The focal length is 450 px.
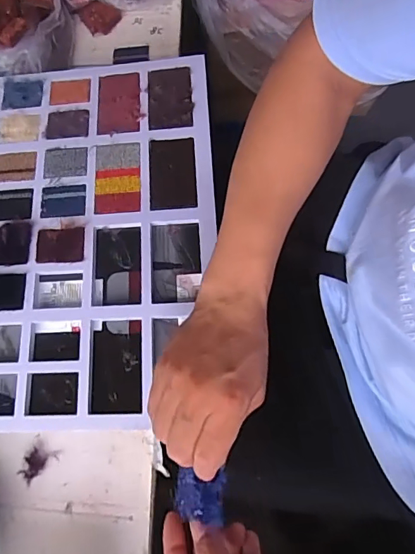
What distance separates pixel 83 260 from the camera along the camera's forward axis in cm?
49.7

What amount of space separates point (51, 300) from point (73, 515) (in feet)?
0.715

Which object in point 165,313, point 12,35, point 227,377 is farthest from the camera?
point 12,35

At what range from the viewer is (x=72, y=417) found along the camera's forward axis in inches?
18.34

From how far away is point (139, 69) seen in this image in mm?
540

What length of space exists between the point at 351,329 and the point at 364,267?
2.49 inches

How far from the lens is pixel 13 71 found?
55.7 cm

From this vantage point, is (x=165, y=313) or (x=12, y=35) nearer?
(x=165, y=313)

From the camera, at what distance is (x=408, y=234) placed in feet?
1.172

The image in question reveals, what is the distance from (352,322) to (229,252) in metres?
0.134

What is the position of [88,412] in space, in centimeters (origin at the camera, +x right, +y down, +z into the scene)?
(-12.1, 12.7, 46.7)

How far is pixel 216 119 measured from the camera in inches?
42.26

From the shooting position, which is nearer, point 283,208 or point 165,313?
point 283,208

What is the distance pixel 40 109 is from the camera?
0.531 m

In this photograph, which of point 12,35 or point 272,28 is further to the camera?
point 272,28

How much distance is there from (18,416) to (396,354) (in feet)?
1.166

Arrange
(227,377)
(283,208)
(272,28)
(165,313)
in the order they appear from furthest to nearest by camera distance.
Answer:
(272,28) > (165,313) > (283,208) > (227,377)

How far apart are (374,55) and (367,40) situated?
13 mm

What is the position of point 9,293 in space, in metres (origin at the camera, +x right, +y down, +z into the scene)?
(-0.222, 0.014, 0.492)

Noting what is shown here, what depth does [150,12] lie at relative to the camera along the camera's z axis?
615 mm

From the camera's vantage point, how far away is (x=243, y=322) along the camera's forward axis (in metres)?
0.383

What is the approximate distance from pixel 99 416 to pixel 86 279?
0.138 metres

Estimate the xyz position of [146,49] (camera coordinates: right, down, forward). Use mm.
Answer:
(-92, -343, 614)
